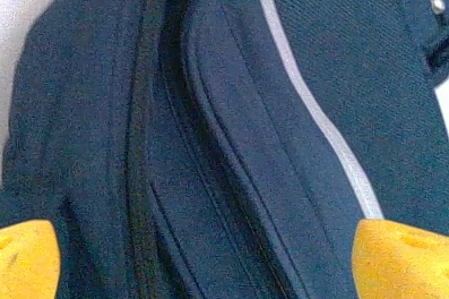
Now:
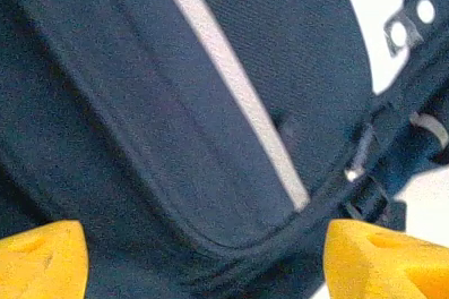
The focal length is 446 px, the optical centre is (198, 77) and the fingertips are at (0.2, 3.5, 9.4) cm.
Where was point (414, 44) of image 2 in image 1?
out of view
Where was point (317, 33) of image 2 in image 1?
[426, 181]
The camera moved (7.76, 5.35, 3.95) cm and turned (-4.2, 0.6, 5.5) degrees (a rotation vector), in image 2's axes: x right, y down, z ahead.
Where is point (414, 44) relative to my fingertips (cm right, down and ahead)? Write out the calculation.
Match in image 1: out of view, so can't triangulate
Depth by eye ≈ 30.1 cm
Right of the camera = (x - centre x) · depth / focal length = (414 - 198) · 30.1 / 446 = 14.6 cm
Down from the camera = (y - centre y) · depth / focal length = (44 - 77) · 30.1 / 446 = -2.2 cm
Offset = (right, down, depth) - fingertips = (14.6, -2.2, 30.1) - (0.2, 3.5, 9.4) = (14.4, -5.7, 20.7) cm
Would closing now pinch that exact spot? no
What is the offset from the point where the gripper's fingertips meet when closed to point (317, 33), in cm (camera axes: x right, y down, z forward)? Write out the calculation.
Match in image 1: (426, 181)
Lens distortion: small
With the camera's turn undone = (426, 181) rotated by (4.2, -0.6, -5.5) degrees = (425, 125)
Parallax in x = 425 - 317 = 108 px
Pixels from centre = 425 - 198 = 227 px
Depth = (focal length · move right - pixels from centre · move ahead) / parallax = (446 · 7.76 - 227 · 3.95) / 108 = (3460.96 - 896.65) / 108 = 2564.31 / 108 = 23.7 cm
Right of the camera = (x - centre x) · depth / focal length = (317 - 198) · 23.7 / 446 = 6.3 cm
Down from the camera = (y - centre y) · depth / focal length = (33 - 77) · 23.7 / 446 = -2.3 cm
Offset = (right, down, depth) - fingertips = (6.3, -2.3, 23.7) - (0.2, 3.5, 9.4) = (6.1, -5.8, 14.3) cm
Would closing now pinch that exact spot? no
